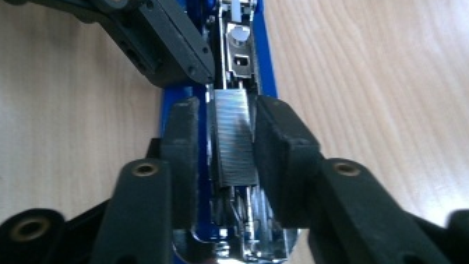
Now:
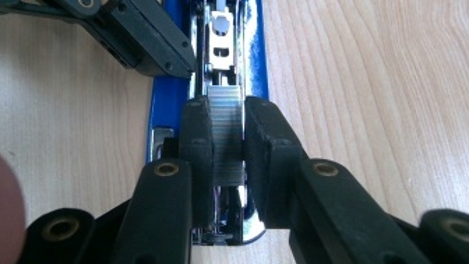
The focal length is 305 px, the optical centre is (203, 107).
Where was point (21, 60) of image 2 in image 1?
[13, 72]
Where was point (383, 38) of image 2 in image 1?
[372, 58]
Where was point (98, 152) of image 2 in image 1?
[102, 173]
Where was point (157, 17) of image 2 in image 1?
[180, 19]
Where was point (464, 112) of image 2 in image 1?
[450, 125]
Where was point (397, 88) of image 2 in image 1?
[391, 104]
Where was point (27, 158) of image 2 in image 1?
[17, 182]
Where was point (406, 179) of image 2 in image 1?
[413, 191]
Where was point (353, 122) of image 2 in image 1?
[358, 135]
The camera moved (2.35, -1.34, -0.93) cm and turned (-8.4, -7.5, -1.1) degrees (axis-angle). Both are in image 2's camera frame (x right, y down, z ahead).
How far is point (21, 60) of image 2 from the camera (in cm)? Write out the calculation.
Match in image 1: (13, 72)
Lens distortion: small
Corrected for the turn = (13, 72) rotated by (8.4, 7.5, 1.1) degrees = (61, 26)
Parallax in x = 61 − 21 = 40 px
Pixels from centre = 61 − 203 = -142 px
Depth = (focal length × move right − pixels from centre × move ahead) / parallax = (305 × 2.35 − (-142) × (-0.93)) / 40 = (716.75 − 132.06) / 40 = 584.69 / 40 = 14.6 cm
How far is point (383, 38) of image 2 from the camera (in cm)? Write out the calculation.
Match in image 1: (372, 58)
Lens distortion: small
Corrected for the turn = (372, 58) rotated by (8.4, 7.5, 1.1) degrees = (438, 8)
Parallax in x = 438 − 383 = 55 px
Pixels from centre = 438 − 203 = 235 px
Depth = (focal length × move right − pixels from centre × move ahead) / parallax = (305 × 2.35 − 235 × (-0.93)) / 55 = (716.75 − (-218.55)) / 55 = 935.3 / 55 = 17.0 cm
